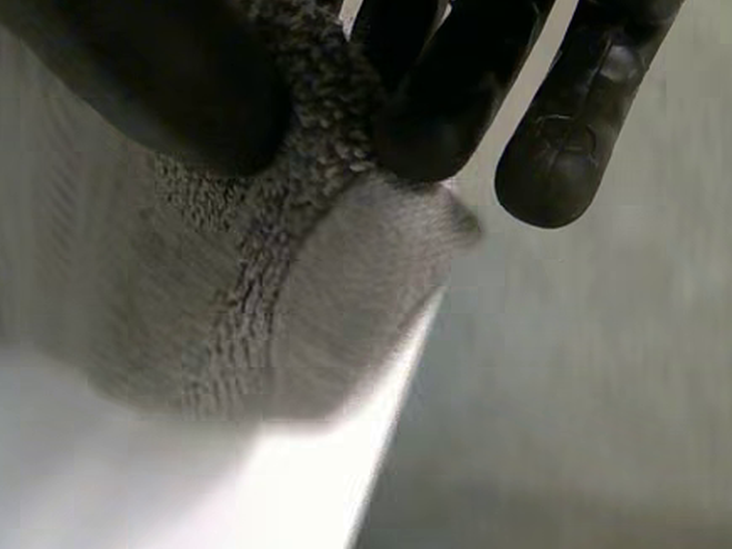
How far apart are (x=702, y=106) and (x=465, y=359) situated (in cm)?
35.9

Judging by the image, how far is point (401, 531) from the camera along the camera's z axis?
942mm

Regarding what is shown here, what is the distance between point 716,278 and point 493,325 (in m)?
0.222

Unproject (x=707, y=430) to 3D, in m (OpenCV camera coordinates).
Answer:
(0.361, 0.164, 0.727)

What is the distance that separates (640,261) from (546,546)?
419 millimetres

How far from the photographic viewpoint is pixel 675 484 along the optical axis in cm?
77.2

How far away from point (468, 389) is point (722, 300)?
0.285 meters

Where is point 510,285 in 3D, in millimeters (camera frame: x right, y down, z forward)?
(152, 11, 712)

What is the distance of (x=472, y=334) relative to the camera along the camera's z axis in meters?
0.753

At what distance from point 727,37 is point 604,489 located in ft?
1.689

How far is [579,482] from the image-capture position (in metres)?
0.809

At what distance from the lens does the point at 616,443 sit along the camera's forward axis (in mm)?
770

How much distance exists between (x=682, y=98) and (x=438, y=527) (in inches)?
24.59

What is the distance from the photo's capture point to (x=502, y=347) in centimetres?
75.1

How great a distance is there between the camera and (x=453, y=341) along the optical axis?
2.509 feet

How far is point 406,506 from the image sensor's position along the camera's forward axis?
91.4cm

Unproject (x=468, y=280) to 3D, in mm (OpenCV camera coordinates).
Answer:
(110, 5, 722)

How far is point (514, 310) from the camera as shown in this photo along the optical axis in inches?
28.52
